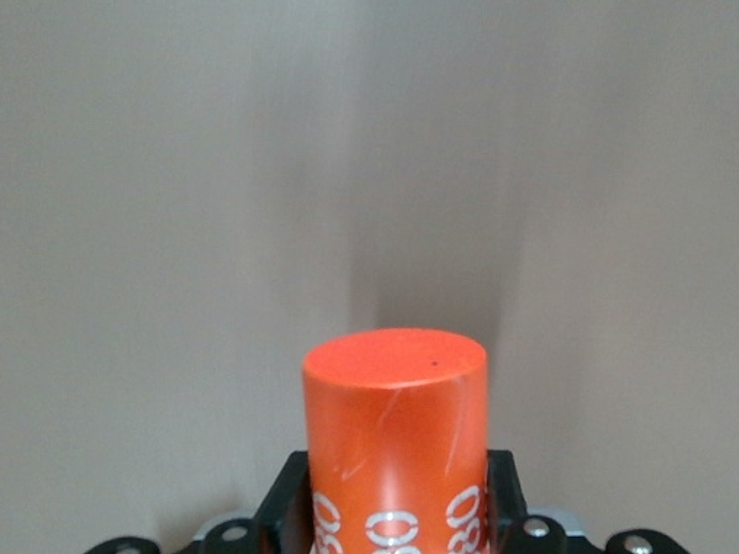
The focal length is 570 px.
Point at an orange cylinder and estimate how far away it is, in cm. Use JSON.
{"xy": [395, 398], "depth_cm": 11.6}
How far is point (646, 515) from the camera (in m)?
0.239
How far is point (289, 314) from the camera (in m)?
0.207
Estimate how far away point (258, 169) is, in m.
0.198
